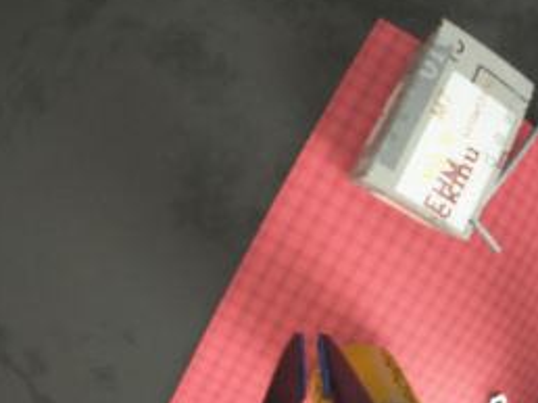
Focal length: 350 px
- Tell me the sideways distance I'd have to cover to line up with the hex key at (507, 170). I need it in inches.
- right: 4.3 in
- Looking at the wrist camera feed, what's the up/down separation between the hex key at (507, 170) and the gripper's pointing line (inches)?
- up: 3.3 in
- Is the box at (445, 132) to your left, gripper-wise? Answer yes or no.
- no
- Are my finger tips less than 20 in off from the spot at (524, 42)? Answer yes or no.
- yes
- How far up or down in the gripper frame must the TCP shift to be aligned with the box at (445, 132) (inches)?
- up: 3.7 in
